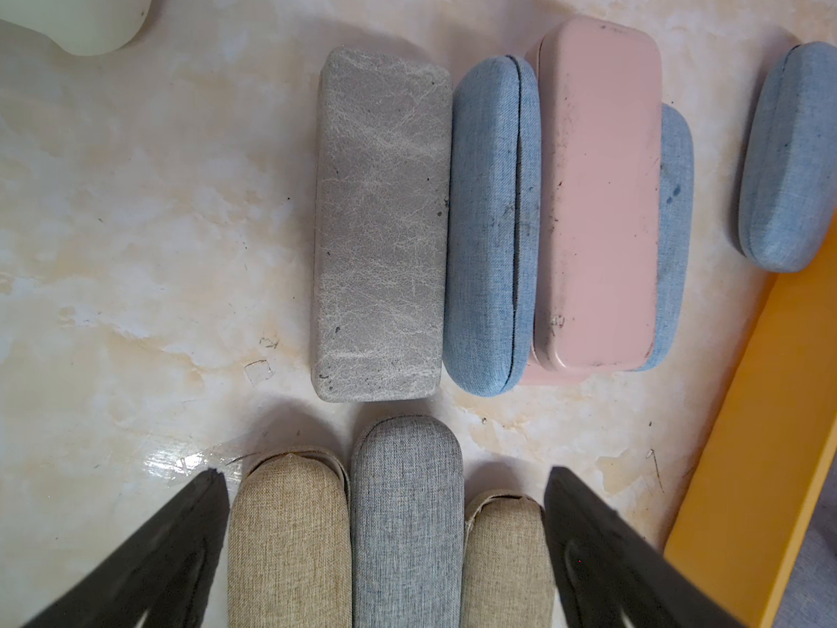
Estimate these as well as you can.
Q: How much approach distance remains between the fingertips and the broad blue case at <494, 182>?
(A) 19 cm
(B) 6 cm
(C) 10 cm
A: C
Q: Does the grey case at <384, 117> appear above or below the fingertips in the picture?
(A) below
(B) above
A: B
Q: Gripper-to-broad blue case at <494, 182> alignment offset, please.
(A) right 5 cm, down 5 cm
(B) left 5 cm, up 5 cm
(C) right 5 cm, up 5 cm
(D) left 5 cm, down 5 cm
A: C
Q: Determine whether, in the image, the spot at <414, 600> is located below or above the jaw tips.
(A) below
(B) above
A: A
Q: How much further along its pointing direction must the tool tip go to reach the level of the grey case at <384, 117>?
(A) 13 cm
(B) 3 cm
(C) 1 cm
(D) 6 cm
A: A
